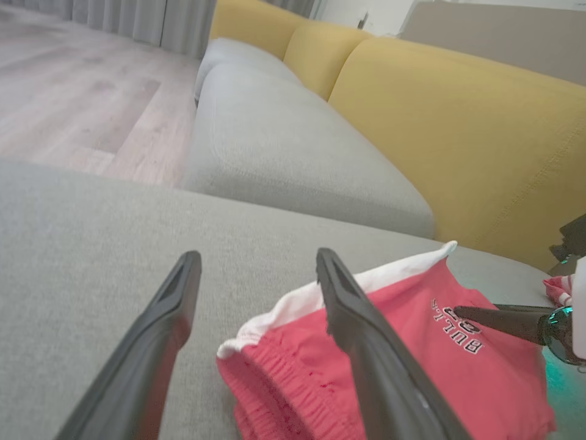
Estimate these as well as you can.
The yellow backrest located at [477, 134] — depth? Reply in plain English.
The yellow backrest located at [477, 134] sits about 76 cm away.

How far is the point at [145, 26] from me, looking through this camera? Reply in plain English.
About 301 cm.

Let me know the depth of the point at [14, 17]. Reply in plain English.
Approximately 223 cm.

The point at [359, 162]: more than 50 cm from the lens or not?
yep

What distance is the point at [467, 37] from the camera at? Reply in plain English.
The camera is 127 cm from the point at [467, 37].

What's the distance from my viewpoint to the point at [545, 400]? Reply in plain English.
I'd say 24 cm.

